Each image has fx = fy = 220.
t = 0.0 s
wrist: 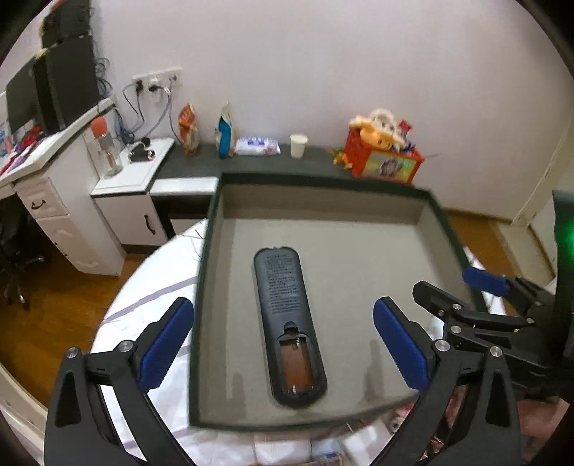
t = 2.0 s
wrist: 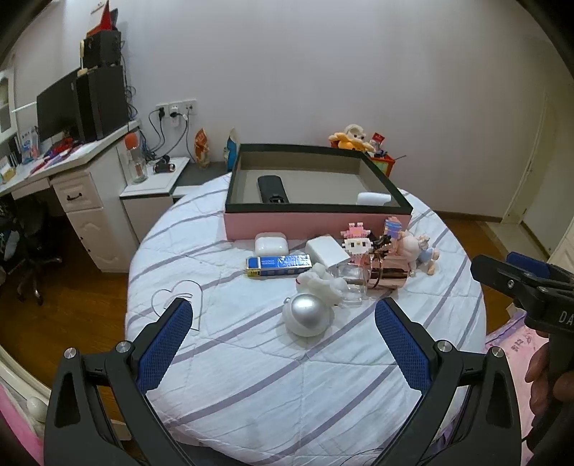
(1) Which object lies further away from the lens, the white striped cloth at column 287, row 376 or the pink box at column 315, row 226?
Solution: pink box
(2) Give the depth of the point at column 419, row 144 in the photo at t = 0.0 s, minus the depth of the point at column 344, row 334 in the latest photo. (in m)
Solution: 0.809
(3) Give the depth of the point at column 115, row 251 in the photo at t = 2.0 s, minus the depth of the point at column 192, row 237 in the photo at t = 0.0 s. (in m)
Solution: 0.697
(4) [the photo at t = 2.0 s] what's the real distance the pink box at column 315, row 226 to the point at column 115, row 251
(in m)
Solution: 1.135
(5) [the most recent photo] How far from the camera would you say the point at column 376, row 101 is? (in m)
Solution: 1.047
